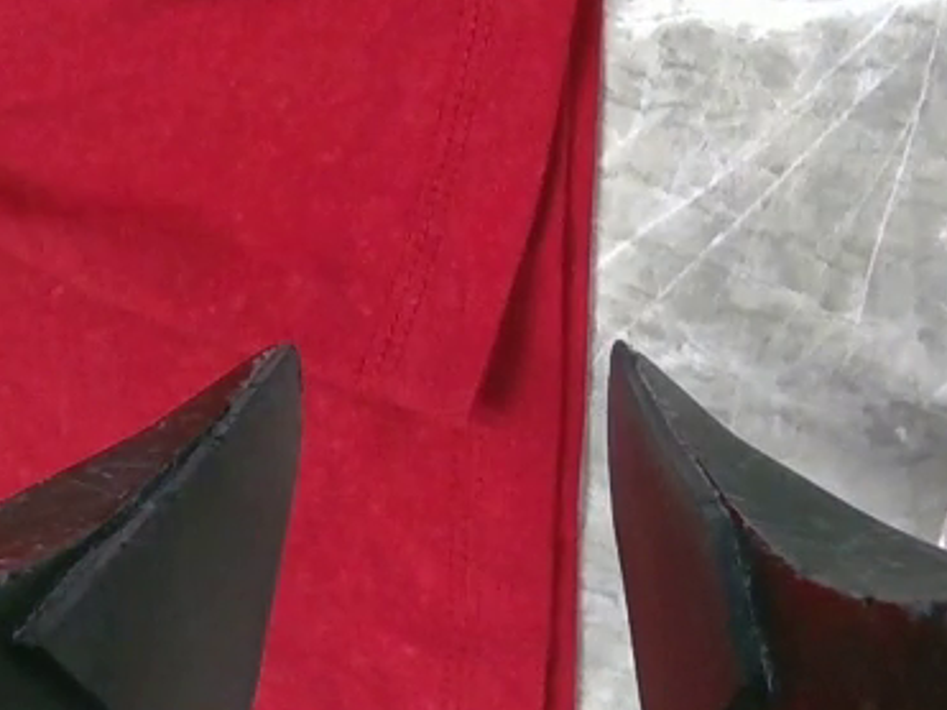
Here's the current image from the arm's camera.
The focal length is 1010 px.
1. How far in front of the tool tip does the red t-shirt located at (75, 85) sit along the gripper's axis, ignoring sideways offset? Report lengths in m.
0.094 m
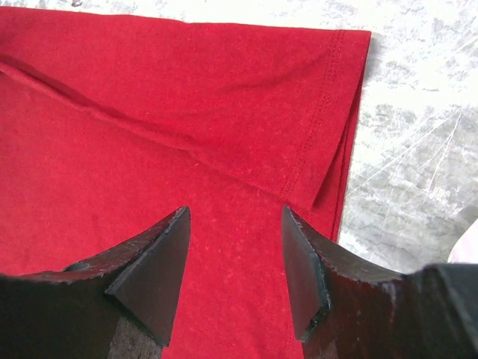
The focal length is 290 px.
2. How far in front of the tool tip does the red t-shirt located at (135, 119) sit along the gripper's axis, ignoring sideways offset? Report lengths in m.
0.140 m
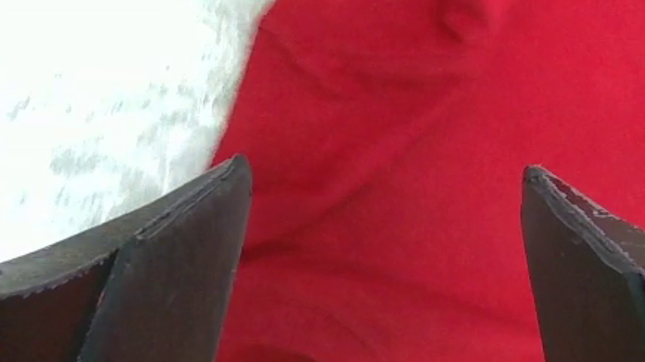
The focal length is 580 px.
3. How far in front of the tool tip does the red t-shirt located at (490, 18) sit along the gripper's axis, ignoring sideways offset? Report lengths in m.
0.144 m
